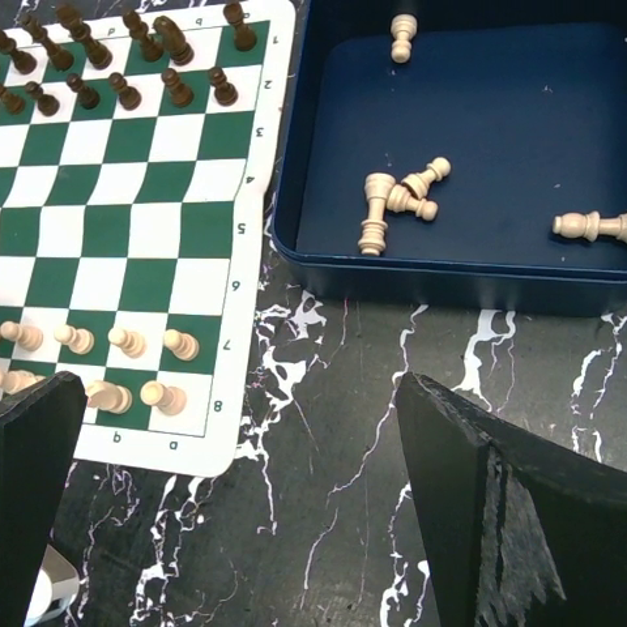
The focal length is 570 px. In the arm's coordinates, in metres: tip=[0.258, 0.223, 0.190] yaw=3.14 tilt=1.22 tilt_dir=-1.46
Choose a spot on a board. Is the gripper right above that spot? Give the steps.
Board: pixel (75, 216)
Spot straight below the gripper: (344, 450)
Gap right in the image ≈ -0.179 m
Gap up in the image ≈ 0.168 m
Image right, in the arm's axes = (cos(yaw), sin(yaw)) = (cos(3.14), sin(3.14)) = (-1.000, 0.002)
Image up, in the arm's axes = (-sin(yaw), cos(yaw)) = (-0.002, -1.000)
Move = gap right × image right + gap up × image up = -0.179 × (-1.000, 0.002) + 0.168 × (-0.002, -1.000) = (0.179, -0.168) m
New position = tip + move = (0.258, 0.223) + (0.179, -0.168) = (0.437, 0.055) m
Distance to move = √(0.179² + (-0.168)²) = 0.245 m
Lined up (within 0.02 m)? 0.245 ≥ 0.02, so no
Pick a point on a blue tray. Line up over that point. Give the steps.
Blue tray: pixel (532, 90)
Spot straight below the gripper: (344, 450)
Gap right in the image ≈ 0.125 m
Gap up in the image ≈ 0.202 m
Image right, in the arm's axes = (cos(yaw), sin(yaw)) = (cos(3.14), sin(3.14)) = (-1.000, 0.002)
Image up, in the arm's axes = (-sin(yaw), cos(yaw)) = (-0.002, -1.000)
Move = gap right × image right + gap up × image up = 0.125 × (-1.000, 0.002) + 0.202 × (-0.002, -1.000) = (-0.125, -0.202) m
New position = tip + move = (0.258, 0.223) + (-0.125, -0.202) = (0.133, 0.021) m
Distance to move = √((-0.125)² + (-0.202)²) = 0.238 m
Lined up before the move (within 0.02 m)? 0.238 ≥ 0.02, so no
